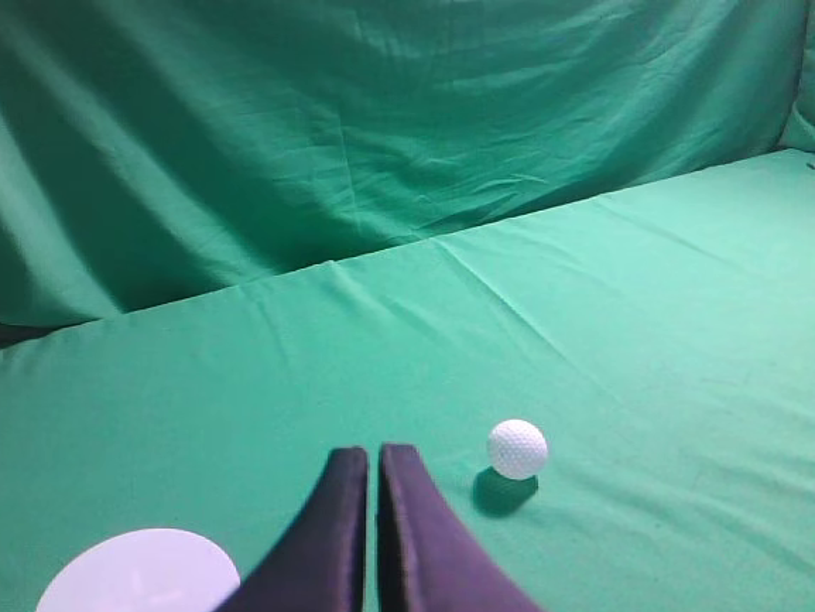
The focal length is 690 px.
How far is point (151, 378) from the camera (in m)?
0.644
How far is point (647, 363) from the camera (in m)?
0.578
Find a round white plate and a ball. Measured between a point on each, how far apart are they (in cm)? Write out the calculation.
Round white plate: at (139, 590), depth ≈ 42.5 cm
Ball: at (519, 448), depth ≈ 46.0 cm
Gap across the image ≈ 25.2 cm
Depth gap = 46.0 - 42.5 = 3.5 cm
Distance = √(gap across the image² + depth gap²) = √(25.2² + 3.5²) = 25.4 cm
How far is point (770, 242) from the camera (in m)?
0.740
